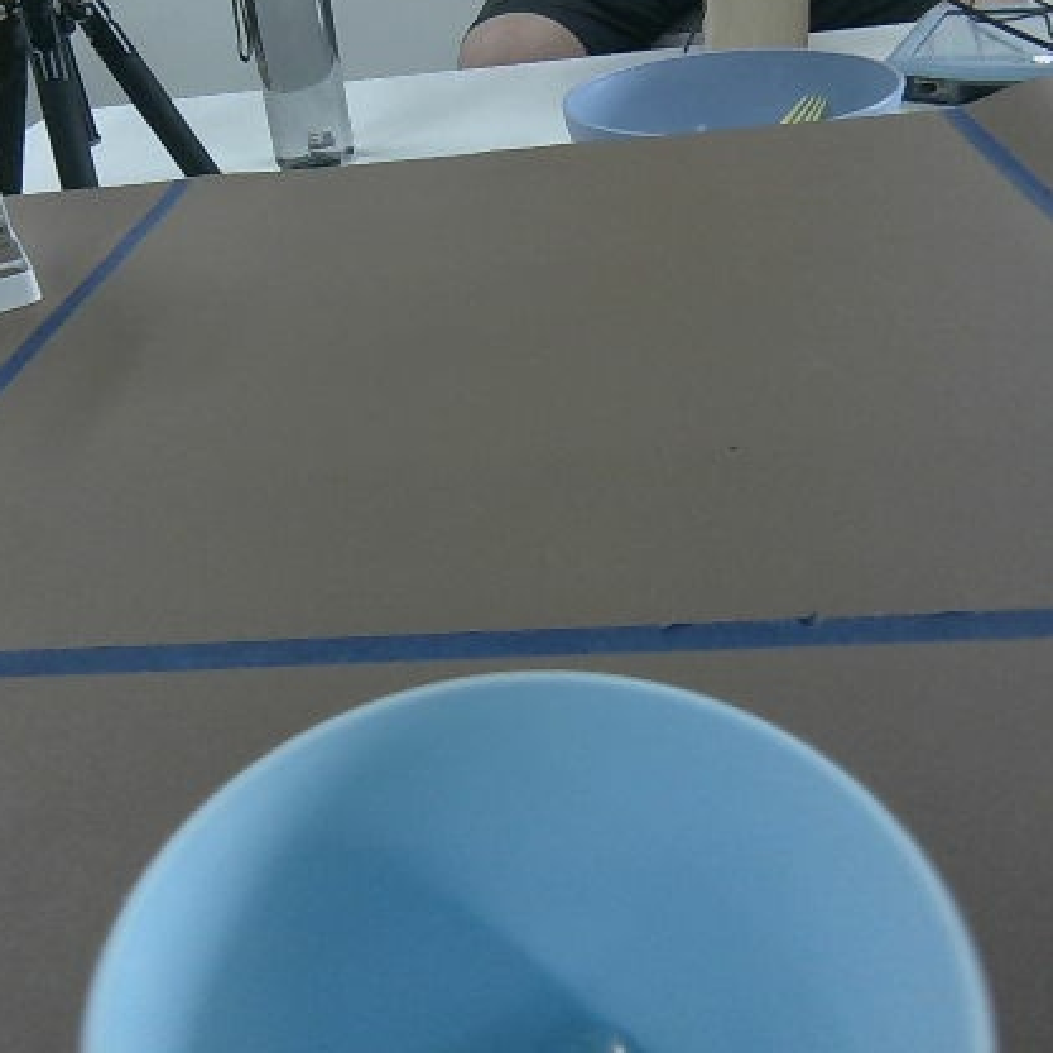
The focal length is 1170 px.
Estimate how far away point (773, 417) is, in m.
0.352
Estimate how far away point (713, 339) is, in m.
0.402
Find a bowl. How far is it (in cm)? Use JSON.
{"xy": [703, 92], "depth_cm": 77.6}
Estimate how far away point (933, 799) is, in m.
0.224
